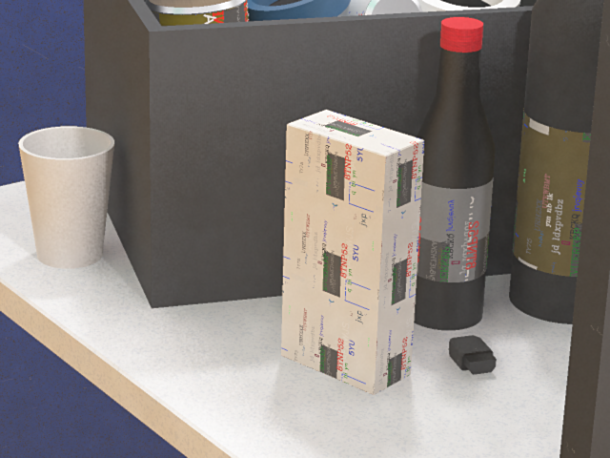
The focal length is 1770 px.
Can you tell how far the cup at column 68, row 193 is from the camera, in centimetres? roughly 138 cm
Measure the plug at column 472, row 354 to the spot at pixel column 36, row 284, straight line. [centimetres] roughly 35 cm
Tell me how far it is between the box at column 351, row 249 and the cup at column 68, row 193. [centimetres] roughly 28 cm
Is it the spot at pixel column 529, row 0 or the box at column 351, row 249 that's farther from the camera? the spot at pixel column 529, row 0
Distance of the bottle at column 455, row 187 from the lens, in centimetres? roughly 128 cm
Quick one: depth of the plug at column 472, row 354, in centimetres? roughly 127 cm
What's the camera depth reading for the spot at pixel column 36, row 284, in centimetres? roughly 138 cm
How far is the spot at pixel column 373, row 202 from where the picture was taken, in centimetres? roughly 118 cm
